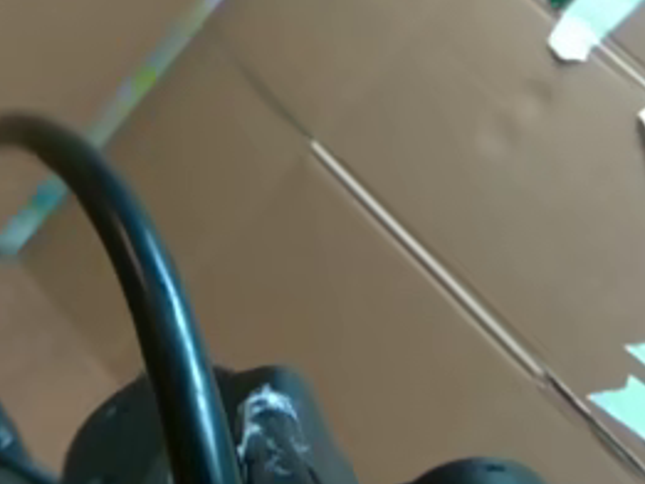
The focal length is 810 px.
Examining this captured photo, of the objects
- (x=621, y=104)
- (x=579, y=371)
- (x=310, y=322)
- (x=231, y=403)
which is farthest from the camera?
(x=310, y=322)

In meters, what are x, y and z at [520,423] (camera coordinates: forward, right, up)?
(0.977, 0.224, -0.207)

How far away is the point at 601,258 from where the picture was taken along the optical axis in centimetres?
92.1

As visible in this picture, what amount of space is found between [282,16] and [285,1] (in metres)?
0.019

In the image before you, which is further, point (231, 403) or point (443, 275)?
point (443, 275)

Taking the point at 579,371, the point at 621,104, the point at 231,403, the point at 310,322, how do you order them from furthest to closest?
the point at 310,322 → the point at 579,371 → the point at 621,104 → the point at 231,403

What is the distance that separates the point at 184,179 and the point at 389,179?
0.916ft

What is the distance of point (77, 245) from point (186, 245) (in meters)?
0.177

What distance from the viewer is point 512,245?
947 millimetres

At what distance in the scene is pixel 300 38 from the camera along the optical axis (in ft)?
3.236

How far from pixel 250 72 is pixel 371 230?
25.3 centimetres

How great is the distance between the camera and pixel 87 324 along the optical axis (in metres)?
1.139

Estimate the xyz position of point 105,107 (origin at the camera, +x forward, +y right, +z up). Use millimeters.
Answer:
(1016, -284, 176)

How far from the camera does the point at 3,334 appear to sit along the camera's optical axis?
1.028 metres

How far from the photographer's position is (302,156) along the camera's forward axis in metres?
1.010

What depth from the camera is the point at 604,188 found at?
0.909m

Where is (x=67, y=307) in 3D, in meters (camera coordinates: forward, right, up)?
(1.145, -0.370, -0.095)

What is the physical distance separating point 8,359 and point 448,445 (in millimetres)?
554

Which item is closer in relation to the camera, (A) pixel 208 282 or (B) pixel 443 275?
(B) pixel 443 275

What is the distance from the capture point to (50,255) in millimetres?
1147

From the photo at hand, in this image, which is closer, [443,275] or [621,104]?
[621,104]

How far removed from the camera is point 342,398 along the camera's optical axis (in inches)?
40.91

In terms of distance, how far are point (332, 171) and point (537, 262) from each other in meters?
0.261
